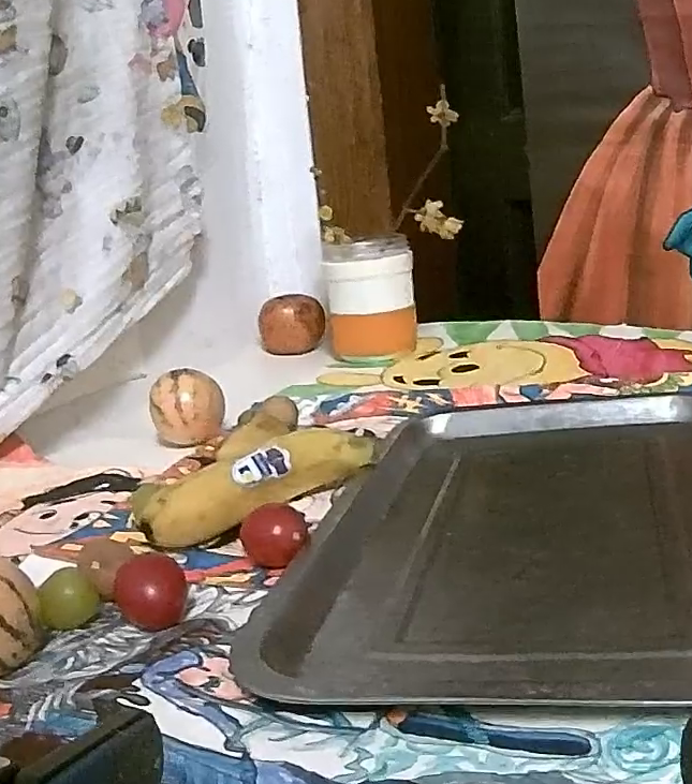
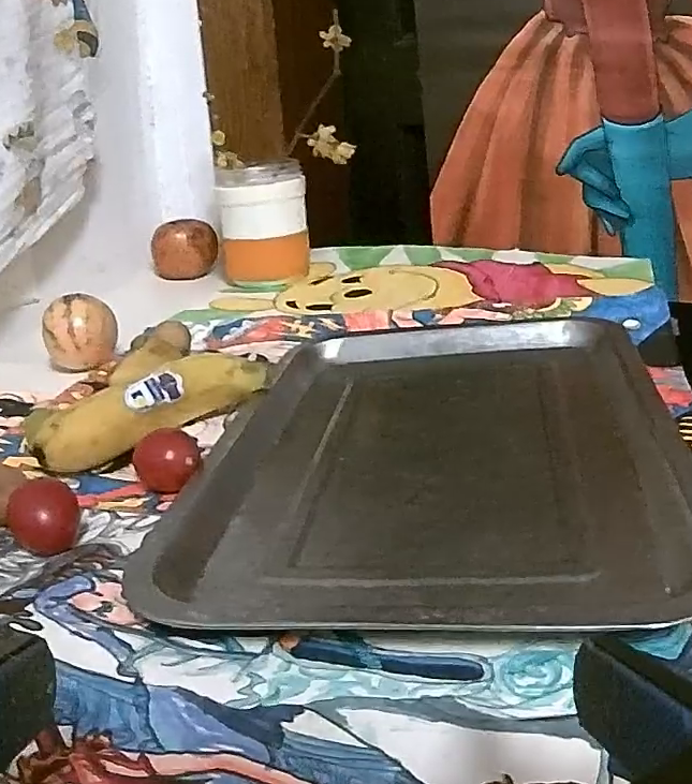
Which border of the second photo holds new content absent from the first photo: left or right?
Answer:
right
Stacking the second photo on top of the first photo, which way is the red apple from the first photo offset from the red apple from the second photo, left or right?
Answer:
right
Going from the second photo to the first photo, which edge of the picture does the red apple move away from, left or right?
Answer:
left
